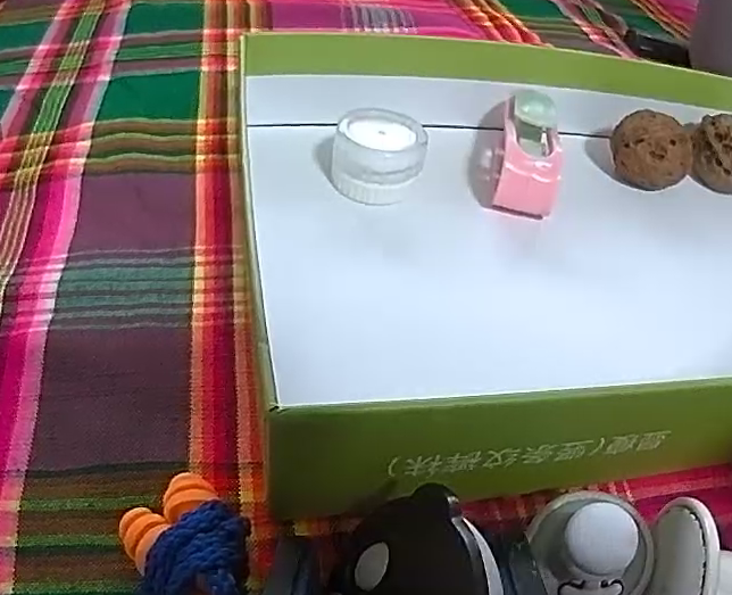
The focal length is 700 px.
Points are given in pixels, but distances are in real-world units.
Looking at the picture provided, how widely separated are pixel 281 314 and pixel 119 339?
4.0 cm

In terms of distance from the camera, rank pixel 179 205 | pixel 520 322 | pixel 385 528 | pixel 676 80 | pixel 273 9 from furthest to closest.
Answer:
pixel 273 9
pixel 676 80
pixel 179 205
pixel 520 322
pixel 385 528

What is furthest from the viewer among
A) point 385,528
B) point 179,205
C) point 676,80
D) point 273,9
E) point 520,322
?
point 273,9

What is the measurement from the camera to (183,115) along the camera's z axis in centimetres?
23.4

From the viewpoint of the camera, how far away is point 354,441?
11.3 cm

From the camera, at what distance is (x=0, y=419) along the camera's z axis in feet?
0.464

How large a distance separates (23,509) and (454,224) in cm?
13.8

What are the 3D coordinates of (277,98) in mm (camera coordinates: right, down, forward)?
(-29, -65, 222)

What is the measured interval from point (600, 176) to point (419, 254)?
0.084m

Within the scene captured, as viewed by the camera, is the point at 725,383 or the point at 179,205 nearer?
the point at 725,383

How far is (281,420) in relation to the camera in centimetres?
10.6

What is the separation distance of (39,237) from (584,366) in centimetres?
15.4

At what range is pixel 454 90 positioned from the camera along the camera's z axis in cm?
23.0

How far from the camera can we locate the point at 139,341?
0.161 metres

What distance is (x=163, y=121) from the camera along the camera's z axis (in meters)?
0.230

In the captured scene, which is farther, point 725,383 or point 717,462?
point 717,462

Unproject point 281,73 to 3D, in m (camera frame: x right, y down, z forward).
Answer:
(-0.028, -0.073, 0.217)

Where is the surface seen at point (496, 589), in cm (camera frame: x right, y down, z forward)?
(1.9, 4.2, 9.3)

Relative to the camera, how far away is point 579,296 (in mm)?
188

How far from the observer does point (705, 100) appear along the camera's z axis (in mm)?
245

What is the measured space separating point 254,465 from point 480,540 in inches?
2.28

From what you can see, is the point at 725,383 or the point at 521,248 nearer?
the point at 725,383

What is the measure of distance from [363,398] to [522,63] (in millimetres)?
137
